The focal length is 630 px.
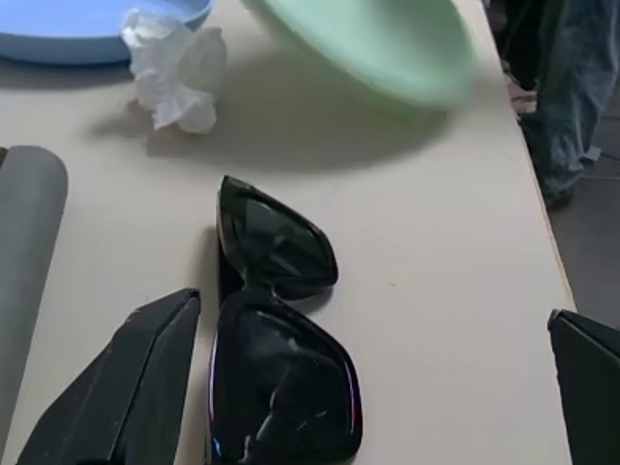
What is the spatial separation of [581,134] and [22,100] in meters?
1.502

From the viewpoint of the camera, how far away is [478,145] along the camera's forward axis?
0.393m

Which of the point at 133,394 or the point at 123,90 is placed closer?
the point at 133,394

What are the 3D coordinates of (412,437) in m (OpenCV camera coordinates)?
(0.036, 0.072, 0.212)

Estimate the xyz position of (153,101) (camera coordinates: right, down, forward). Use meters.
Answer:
(-0.089, -0.074, 0.361)

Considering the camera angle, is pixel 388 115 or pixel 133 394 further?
pixel 388 115

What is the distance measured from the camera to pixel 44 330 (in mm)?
232

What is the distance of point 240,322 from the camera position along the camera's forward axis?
0.212 meters

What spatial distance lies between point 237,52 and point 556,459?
362mm

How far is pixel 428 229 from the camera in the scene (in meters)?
0.315

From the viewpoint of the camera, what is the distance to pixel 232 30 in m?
0.503

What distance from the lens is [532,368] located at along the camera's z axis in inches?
9.66

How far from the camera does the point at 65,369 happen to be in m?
0.219

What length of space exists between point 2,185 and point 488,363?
0.209 metres

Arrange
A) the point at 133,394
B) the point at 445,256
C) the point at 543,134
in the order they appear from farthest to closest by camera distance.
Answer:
1. the point at 543,134
2. the point at 445,256
3. the point at 133,394

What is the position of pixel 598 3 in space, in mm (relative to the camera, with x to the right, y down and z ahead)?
(647, -512, 1423)

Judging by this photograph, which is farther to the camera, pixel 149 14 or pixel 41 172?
pixel 149 14

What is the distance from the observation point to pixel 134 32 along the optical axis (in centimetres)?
35.5

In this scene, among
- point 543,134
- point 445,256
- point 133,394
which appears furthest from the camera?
point 543,134

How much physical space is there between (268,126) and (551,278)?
186 mm

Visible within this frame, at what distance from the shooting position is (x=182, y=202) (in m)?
0.309

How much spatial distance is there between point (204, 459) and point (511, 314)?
15.3cm

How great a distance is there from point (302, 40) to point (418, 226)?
0.123 meters
